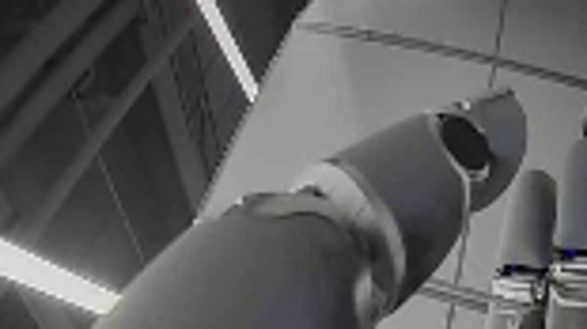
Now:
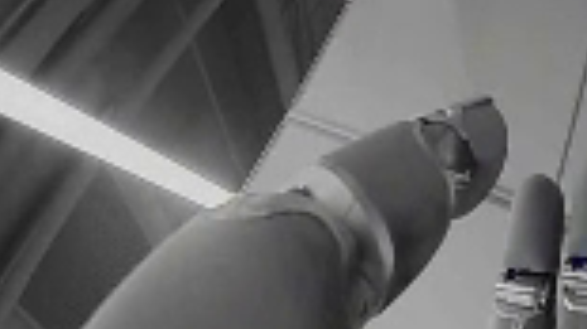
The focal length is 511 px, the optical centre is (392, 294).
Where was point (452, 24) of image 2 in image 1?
[349, 121]
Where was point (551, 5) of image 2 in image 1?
[443, 93]
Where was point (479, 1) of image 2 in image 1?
[374, 97]
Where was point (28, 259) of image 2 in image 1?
out of view
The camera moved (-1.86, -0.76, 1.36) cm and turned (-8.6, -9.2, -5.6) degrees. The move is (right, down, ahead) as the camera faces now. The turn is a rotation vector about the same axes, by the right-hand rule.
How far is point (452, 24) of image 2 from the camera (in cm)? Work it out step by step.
In image 1: (349, 121)
Lens distortion: too large to triangulate
Depth by eye ≈ 162.8 cm
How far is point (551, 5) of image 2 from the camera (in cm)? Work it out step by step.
In image 1: (443, 93)
Lens distortion: too large to triangulate
Depth by eye ≈ 161.1 cm
